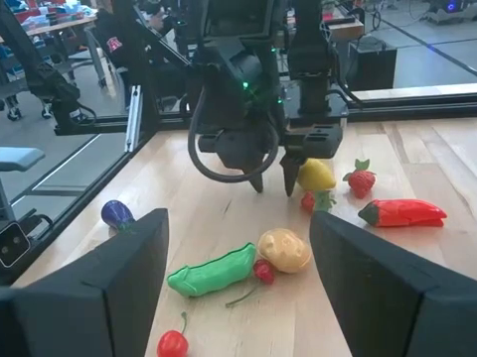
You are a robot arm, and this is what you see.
> Sweeping your gaze from the left side of the picture, which of the red pepper at (385, 212) or the pea pod at (206, 278) would you notice earlier?
the pea pod
> Suppose the pea pod at (206, 278) stays put and the red pepper at (385, 212) is blown toward it. Would the red pepper at (385, 212) drift to the right in the photo?
no
